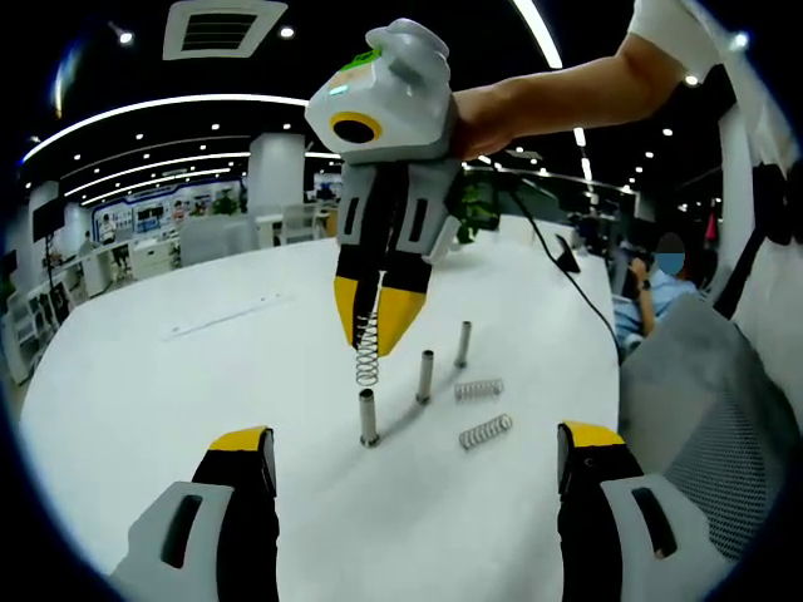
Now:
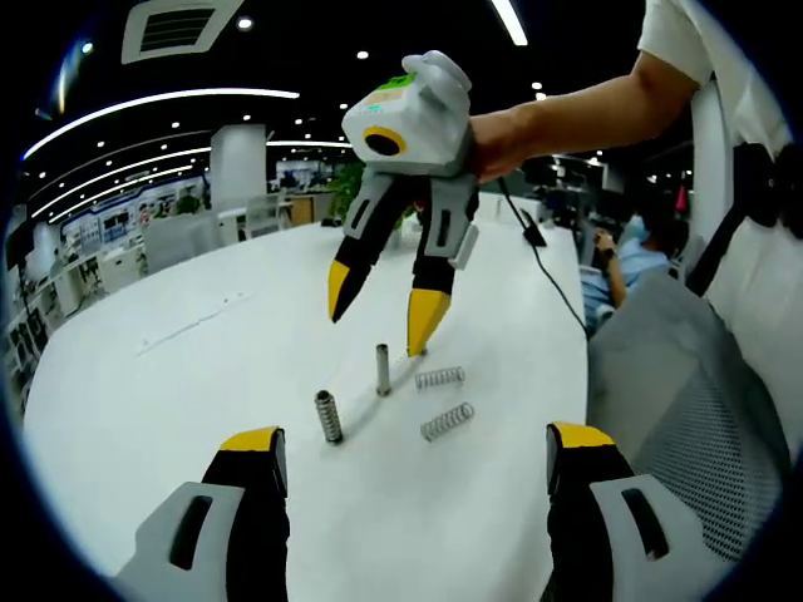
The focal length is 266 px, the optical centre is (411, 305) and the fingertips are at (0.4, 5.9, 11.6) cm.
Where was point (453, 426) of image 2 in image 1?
[491, 437]
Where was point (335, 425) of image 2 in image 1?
[373, 427]
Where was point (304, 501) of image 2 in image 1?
[329, 500]
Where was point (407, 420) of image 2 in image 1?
[443, 428]
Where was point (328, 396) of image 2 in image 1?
[371, 396]
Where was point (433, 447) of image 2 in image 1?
[468, 455]
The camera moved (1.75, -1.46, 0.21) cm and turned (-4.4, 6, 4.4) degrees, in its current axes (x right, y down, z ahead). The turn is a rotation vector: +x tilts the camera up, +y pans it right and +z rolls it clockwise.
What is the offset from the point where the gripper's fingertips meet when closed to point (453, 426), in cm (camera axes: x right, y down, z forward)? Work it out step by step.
In image 1: (491, 437)
Lens distortion: too large to triangulate
Estimated depth ≈ 22.9 cm
Right of the camera ≈ 4.0 cm
Down from the camera ≈ 11.3 cm
From the fingertips = (right, down, depth) − fingertips = (4.0, 11.3, 22.9) − (0.4, 5.9, 11.6) = (3.6, 5.4, 11.3) cm
Would closing now pinch that exact spot? no
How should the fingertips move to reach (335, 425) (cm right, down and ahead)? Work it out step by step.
In image 1: (373, 427)
Lens distortion: too large to triangulate
Estimated depth ≈ 19.7 cm
Right of the camera ≈ -6.2 cm
Down from the camera ≈ 9.9 cm
From the fingertips = (right, down, depth) − fingertips = (-6.2, 9.9, 19.7) − (0.4, 5.9, 11.6) = (-6.6, 4.0, 8.1) cm
Would closing now pinch that exact spot? no
